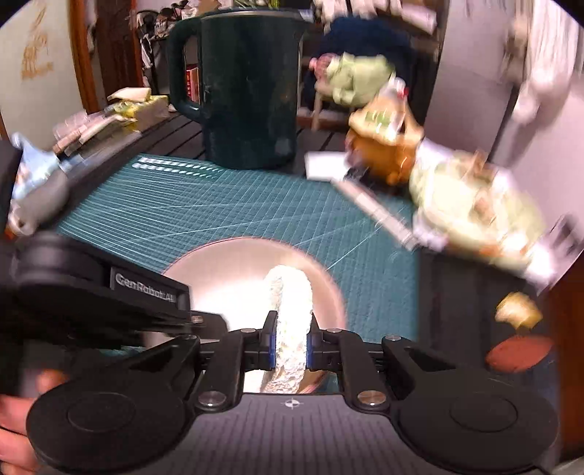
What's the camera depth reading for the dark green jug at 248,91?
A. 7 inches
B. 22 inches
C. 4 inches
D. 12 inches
D
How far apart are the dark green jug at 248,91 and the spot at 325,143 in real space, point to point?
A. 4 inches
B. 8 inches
B
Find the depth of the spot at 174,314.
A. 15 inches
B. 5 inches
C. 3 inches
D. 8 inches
B
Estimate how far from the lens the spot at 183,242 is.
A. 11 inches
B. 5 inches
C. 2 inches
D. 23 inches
A
